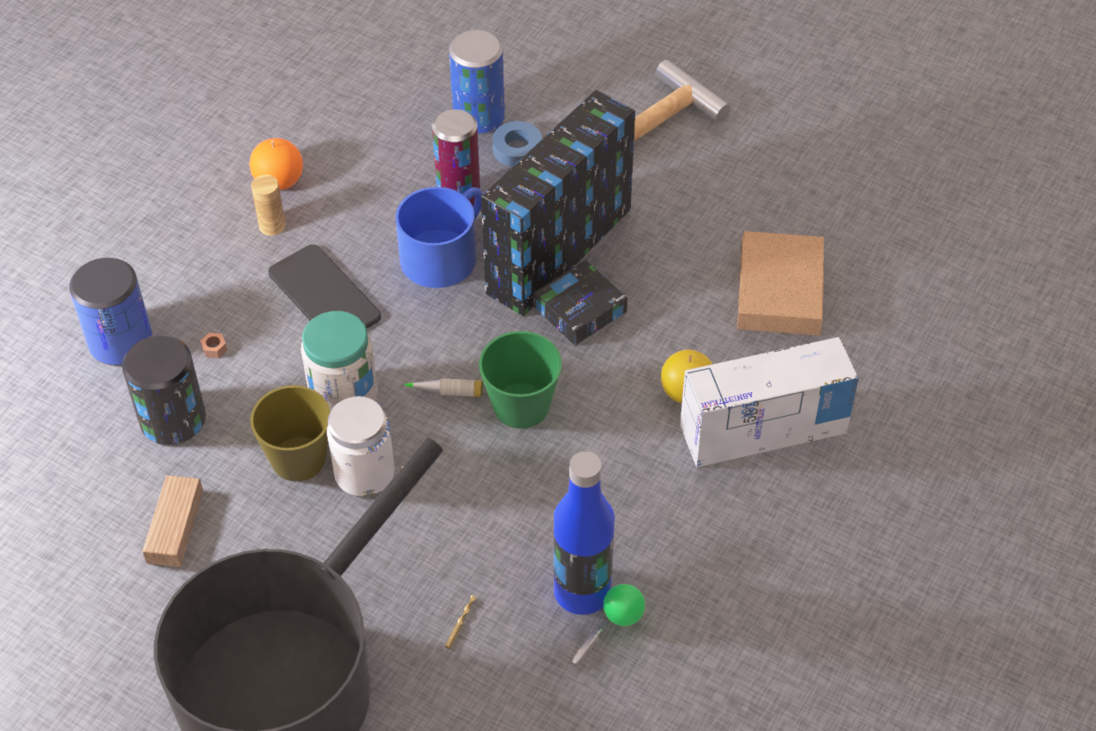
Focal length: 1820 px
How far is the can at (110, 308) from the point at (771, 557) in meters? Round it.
0.8 m
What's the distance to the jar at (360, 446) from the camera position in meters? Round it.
1.9 m
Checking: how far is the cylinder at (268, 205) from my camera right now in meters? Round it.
2.2 m
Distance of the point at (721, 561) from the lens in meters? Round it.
1.9 m
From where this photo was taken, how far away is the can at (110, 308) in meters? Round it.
2.0 m
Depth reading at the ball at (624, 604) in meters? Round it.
1.8 m
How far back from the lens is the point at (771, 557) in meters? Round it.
1.9 m
